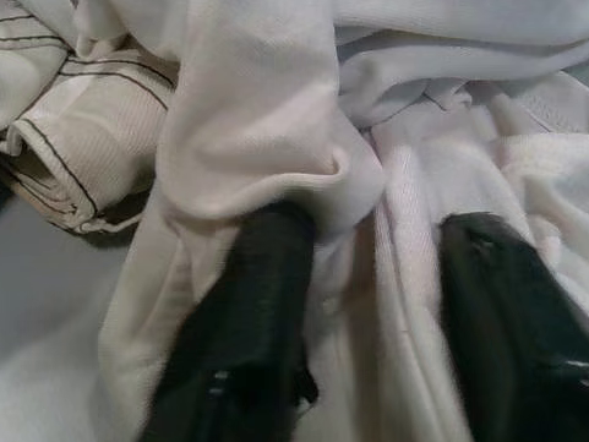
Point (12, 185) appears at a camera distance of 15 centimetres.
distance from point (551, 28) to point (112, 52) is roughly 11 centimetres
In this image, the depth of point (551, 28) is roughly 12 centimetres.
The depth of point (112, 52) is 13 centimetres.
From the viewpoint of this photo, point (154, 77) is 12 centimetres away.
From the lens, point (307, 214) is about 10 centimetres away.
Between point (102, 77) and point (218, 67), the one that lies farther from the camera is point (102, 77).
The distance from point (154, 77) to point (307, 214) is 5 centimetres.
